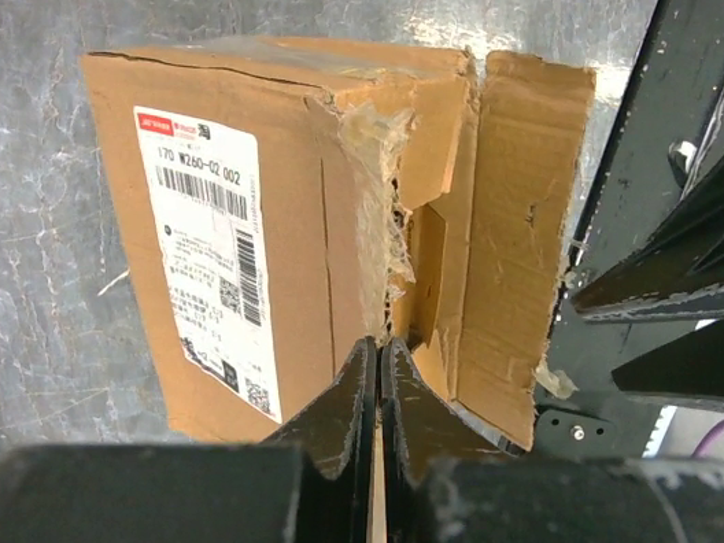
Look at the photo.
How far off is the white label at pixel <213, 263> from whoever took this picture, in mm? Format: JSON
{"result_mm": 212}
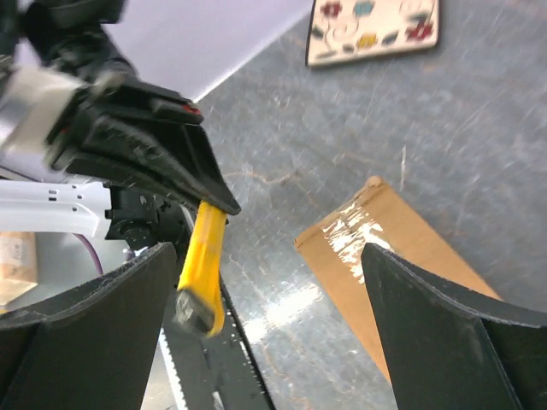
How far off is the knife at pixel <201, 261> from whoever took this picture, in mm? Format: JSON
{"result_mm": 208}
